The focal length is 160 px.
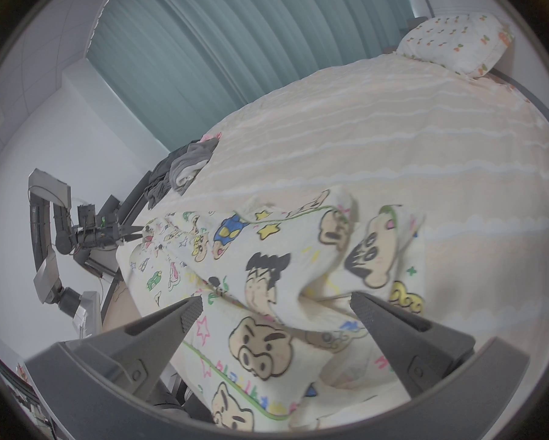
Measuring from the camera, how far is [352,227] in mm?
129

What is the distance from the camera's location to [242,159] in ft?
1.20

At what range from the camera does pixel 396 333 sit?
0.157 ft

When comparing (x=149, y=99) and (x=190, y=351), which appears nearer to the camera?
(x=190, y=351)

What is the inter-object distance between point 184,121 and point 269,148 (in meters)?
2.08

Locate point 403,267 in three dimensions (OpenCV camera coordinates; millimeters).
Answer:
(97, 36, 96)

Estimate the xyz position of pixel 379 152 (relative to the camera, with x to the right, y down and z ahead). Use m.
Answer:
(0.140, -0.089, 0.176)

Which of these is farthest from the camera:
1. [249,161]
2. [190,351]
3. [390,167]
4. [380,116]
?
[249,161]

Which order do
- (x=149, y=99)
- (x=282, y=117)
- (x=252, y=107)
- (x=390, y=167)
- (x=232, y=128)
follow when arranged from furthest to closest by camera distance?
(x=149, y=99), (x=252, y=107), (x=232, y=128), (x=282, y=117), (x=390, y=167)

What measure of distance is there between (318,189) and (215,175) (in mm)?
299

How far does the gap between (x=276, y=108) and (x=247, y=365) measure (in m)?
0.70

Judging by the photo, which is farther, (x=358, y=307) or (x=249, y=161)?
(x=249, y=161)

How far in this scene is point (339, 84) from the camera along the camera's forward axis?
16.67 inches

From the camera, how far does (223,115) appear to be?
1524mm

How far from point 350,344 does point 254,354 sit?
6.6 centimetres

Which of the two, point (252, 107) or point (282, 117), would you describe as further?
point (252, 107)

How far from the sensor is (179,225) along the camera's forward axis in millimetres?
334

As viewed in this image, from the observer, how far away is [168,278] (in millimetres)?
230

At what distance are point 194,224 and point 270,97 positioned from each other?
980mm

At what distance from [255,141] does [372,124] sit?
299 millimetres

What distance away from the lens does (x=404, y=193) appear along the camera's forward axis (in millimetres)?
129

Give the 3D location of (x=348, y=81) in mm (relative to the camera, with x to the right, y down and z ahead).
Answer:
(257, -471, 400)

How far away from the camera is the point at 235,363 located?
0.283 feet
